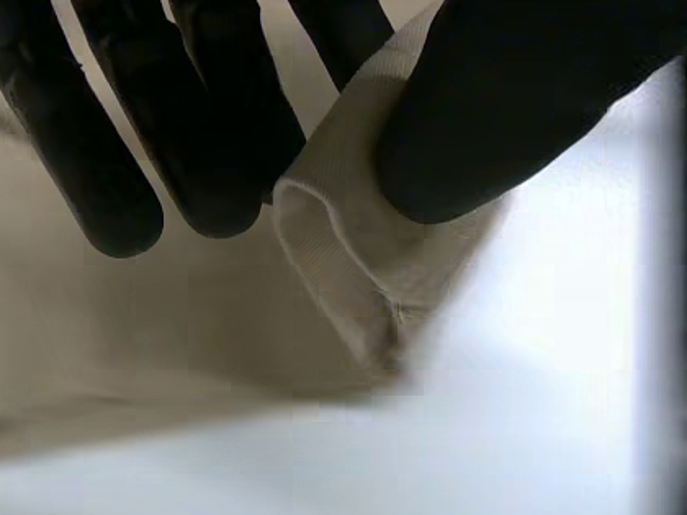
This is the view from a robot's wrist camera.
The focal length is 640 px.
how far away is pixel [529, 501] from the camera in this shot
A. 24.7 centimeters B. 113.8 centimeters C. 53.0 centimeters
A.
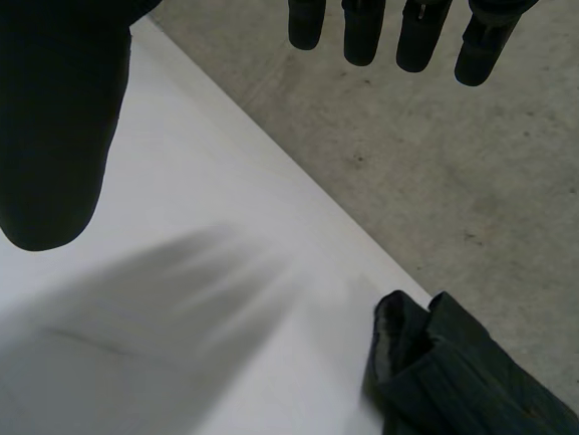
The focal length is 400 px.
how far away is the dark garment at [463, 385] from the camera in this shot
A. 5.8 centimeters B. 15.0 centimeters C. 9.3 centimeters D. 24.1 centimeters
D.
